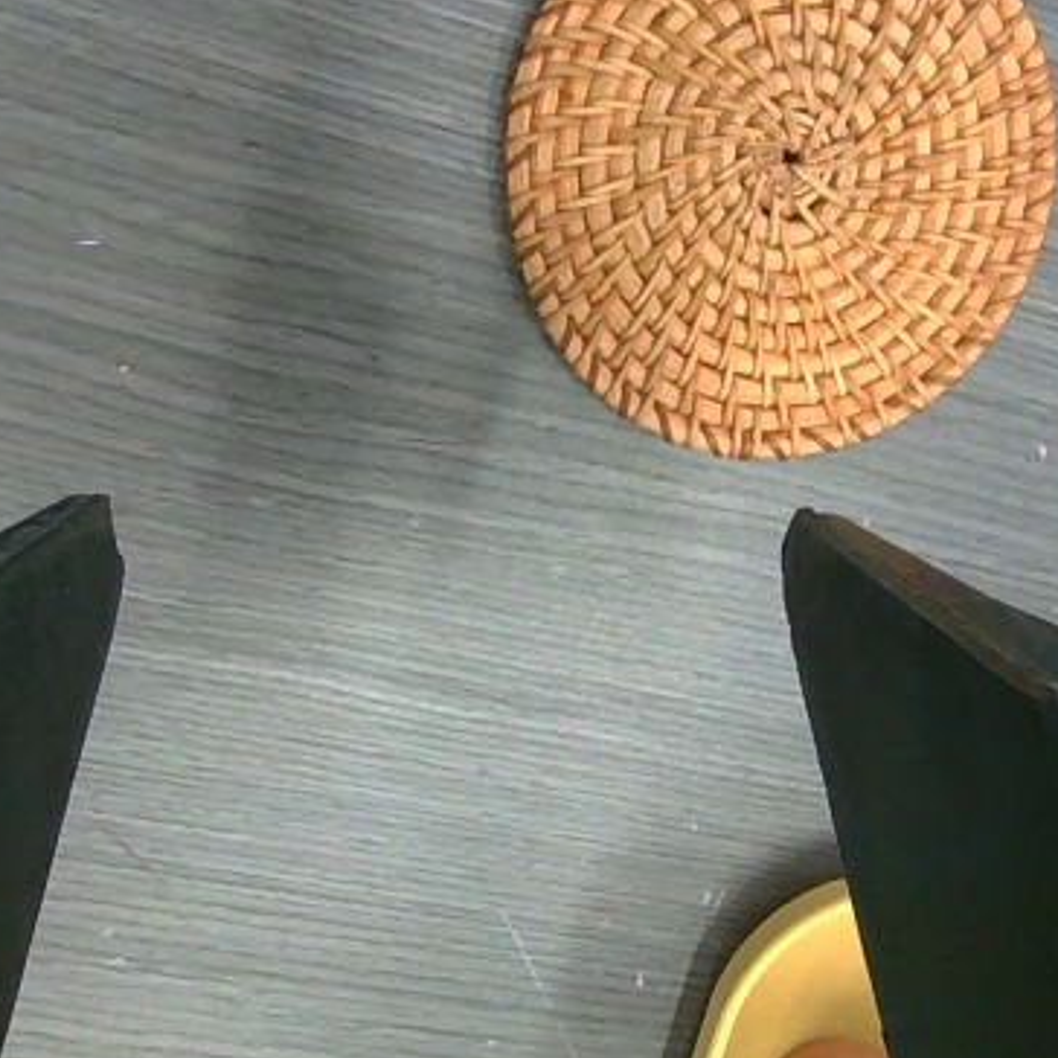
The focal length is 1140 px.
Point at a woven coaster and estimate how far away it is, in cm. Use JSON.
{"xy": [786, 117], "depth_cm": 20.2}
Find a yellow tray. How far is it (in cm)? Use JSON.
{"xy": [797, 986], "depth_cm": 23.0}
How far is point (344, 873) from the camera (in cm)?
21.9
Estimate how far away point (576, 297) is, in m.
0.202
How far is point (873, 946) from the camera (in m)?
0.117
